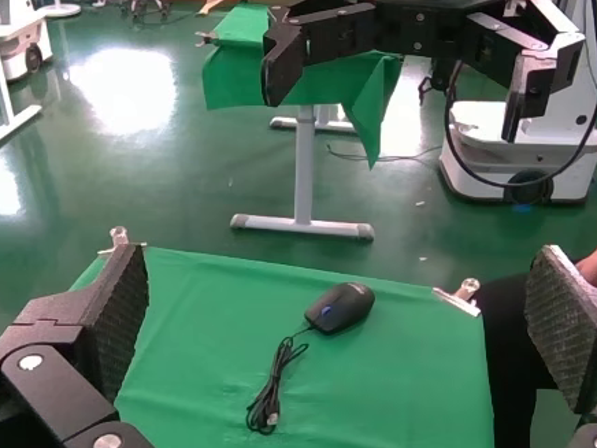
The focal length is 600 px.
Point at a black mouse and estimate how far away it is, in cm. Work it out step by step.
Pixel: (341, 307)
Opposite edges: (325, 292), (356, 323)
Span in pixels = sqrt((356 - 325)^2 + (323 - 292)^2) = 44 px
True span: about 6.1 cm
Depth = focal length * true span / span in pixels = 600 * 6.1 / 44 = 83.2 cm
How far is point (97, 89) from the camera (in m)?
3.69
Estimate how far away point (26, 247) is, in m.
2.31
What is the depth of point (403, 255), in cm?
228.8
